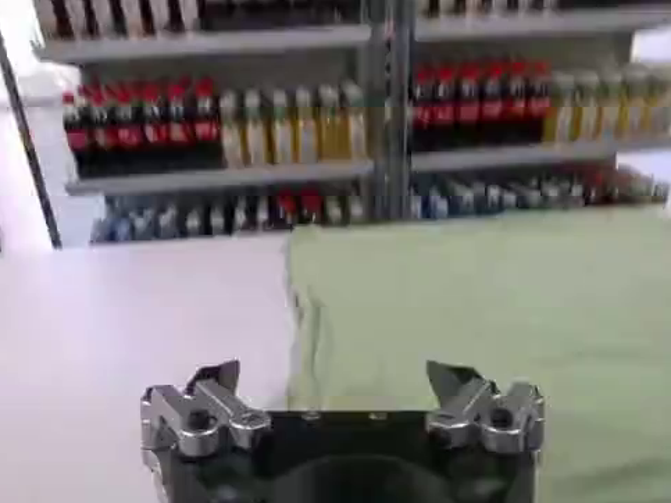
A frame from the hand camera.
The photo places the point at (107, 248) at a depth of 0.6 m.
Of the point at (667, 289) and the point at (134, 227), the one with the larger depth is the point at (134, 227).
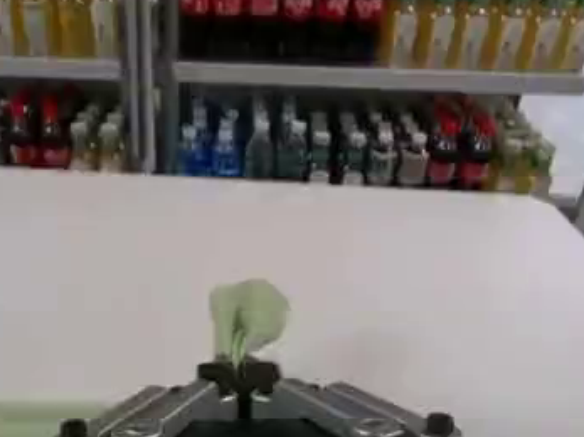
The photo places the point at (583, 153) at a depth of 2.0 m.
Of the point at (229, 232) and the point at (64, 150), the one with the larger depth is the point at (64, 150).
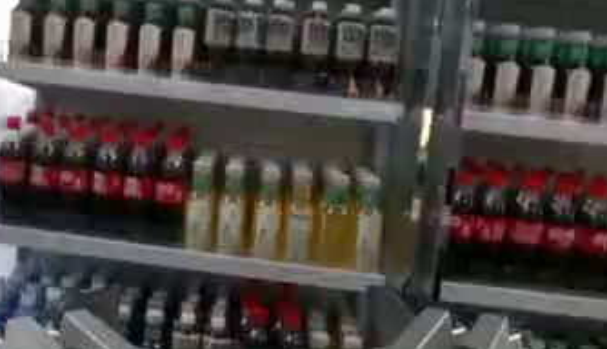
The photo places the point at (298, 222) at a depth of 1.3 m.
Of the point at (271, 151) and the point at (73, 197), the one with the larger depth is the point at (271, 151).
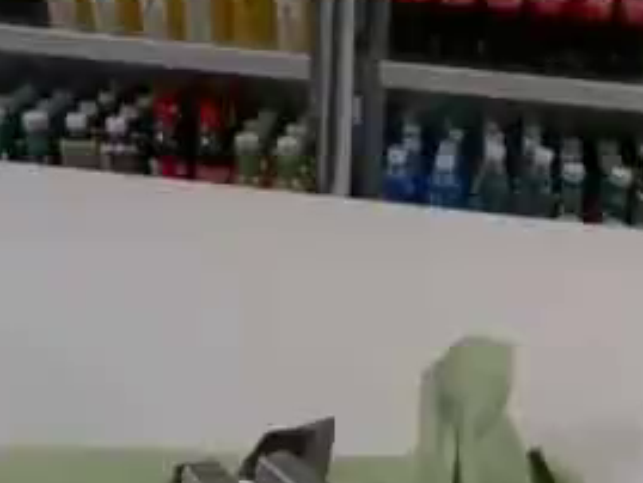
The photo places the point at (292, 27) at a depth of 1.3 m.
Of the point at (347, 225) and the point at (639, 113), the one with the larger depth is the point at (639, 113).
